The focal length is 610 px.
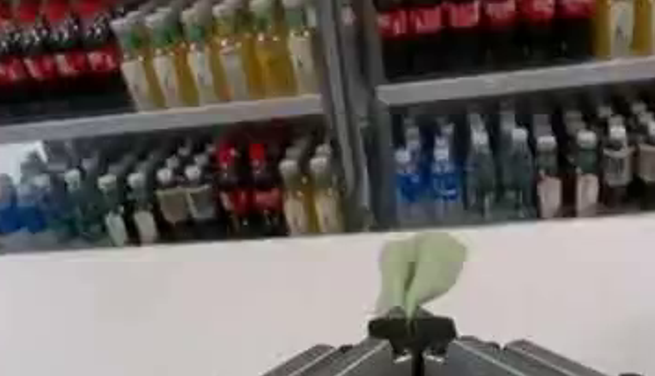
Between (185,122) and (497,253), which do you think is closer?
(497,253)

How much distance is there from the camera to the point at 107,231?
148.9 centimetres

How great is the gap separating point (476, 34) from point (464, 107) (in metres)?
0.263

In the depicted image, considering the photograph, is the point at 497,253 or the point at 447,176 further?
the point at 447,176

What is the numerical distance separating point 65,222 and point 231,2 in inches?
25.69

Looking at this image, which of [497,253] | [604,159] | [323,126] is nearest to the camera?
[497,253]

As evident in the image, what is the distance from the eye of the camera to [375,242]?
0.554 m

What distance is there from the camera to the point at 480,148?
1236 mm

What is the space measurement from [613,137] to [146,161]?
1.063 meters

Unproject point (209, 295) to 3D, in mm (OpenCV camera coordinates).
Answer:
(-97, 91, 524)

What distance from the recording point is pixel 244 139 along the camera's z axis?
1.456 meters

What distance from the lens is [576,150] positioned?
3.940ft

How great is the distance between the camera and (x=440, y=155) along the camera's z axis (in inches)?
50.20

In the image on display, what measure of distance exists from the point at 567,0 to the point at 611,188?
392mm

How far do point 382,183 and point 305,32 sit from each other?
1.155 ft

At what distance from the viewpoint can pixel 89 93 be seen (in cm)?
139.0

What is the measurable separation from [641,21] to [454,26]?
351mm

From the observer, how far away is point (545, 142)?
1.213 m

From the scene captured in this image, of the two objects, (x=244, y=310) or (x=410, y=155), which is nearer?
(x=244, y=310)

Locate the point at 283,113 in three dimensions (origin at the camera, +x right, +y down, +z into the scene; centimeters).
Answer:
(-8.6, -15.2, 127.3)

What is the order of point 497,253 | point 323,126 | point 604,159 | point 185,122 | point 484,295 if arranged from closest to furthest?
point 484,295, point 497,253, point 604,159, point 185,122, point 323,126

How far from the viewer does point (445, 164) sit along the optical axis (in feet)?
4.161

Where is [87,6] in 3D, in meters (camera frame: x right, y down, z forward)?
(-0.500, -0.382, 1.355)
